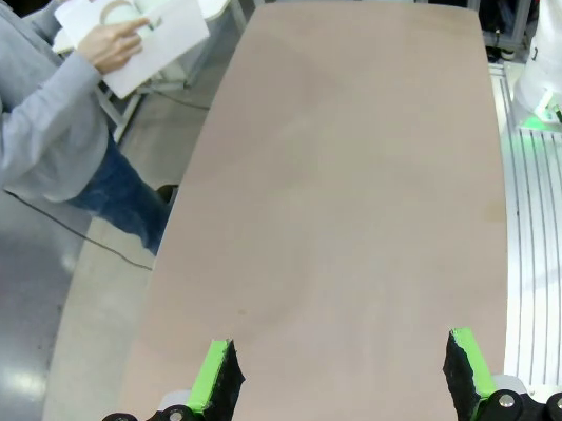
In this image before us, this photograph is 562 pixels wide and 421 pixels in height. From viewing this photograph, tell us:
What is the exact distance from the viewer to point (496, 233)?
1.834ft

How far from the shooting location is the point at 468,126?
26.13 inches

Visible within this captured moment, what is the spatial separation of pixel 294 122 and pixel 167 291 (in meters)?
0.41

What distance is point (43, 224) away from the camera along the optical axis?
2112mm

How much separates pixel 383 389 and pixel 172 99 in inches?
89.88

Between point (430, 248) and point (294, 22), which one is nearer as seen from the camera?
point (430, 248)

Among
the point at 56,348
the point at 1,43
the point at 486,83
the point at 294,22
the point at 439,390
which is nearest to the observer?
the point at 439,390

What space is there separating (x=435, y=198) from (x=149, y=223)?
85.0cm

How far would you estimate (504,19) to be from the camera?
1860mm

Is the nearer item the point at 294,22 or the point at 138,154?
the point at 294,22

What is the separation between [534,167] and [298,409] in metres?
0.72

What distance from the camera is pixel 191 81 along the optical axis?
2424 mm

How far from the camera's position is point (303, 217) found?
65.3 centimetres

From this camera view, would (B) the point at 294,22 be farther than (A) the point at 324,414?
Yes

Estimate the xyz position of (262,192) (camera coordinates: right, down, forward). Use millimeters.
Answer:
(-35, -33, 695)

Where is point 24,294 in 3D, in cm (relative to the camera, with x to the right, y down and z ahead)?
(-154.8, 48.2, 190.5)

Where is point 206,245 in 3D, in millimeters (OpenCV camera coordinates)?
(-133, 61, 670)

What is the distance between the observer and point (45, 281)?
1.91 m

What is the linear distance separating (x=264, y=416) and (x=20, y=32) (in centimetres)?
84.2

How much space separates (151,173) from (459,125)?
175.5 cm

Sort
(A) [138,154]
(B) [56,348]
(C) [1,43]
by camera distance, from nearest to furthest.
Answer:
(C) [1,43] < (B) [56,348] < (A) [138,154]

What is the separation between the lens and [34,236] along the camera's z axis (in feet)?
6.85

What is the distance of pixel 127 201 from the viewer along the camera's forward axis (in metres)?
1.01
